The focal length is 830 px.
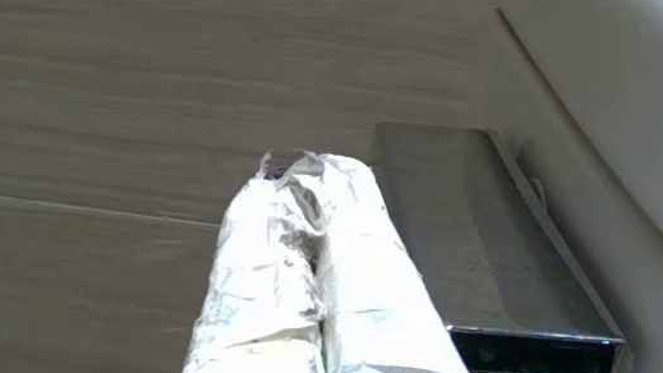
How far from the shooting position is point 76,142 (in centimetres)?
41.7

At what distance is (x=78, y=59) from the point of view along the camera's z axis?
1.292ft

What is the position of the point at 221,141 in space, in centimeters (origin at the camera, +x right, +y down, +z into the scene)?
(-5.6, -2.3, 42.2)

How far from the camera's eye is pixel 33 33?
0.388 meters

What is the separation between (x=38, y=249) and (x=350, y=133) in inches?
7.30

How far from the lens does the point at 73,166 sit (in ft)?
1.395

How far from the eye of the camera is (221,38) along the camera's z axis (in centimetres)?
39.9

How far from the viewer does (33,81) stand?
39.7 cm

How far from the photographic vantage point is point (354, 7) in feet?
1.328

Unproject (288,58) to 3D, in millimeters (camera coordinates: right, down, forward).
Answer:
(-21, -62, 407)

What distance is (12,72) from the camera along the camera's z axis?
1.297ft

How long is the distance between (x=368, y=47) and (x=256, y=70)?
0.182 ft

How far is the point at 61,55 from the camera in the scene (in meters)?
0.393

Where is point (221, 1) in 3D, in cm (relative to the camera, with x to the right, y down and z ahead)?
(-5.2, -8.6, 39.2)

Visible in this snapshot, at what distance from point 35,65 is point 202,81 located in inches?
3.22
